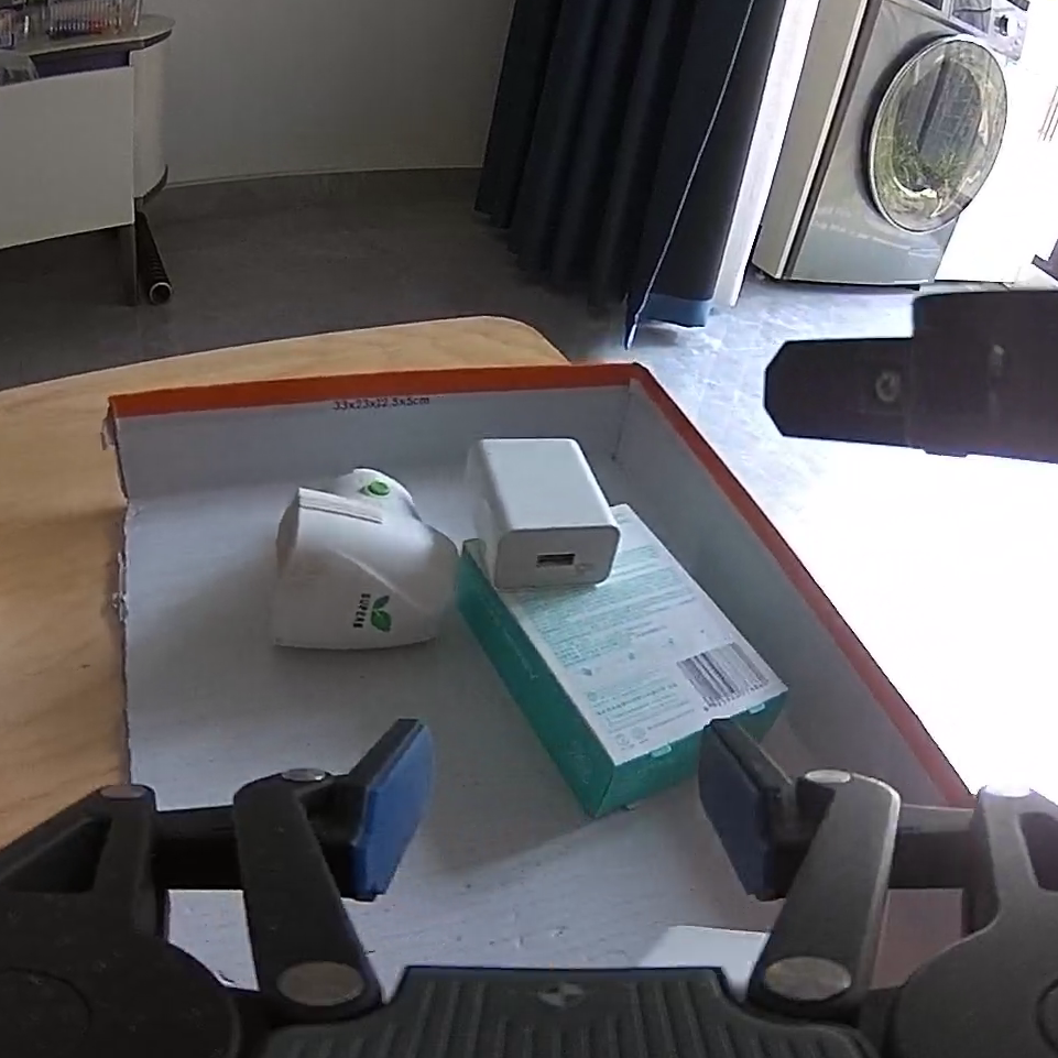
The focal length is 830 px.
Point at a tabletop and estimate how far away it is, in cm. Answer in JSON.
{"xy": [20, 426], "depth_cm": 32.0}
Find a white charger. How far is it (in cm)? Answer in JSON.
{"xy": [542, 527], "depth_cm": 24.8}
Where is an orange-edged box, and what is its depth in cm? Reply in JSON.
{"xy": [792, 575], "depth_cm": 27.8}
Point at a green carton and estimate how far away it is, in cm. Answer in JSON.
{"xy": [626, 647], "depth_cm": 25.2}
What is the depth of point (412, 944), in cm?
20.0
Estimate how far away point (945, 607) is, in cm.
103.1
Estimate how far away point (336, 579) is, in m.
0.236
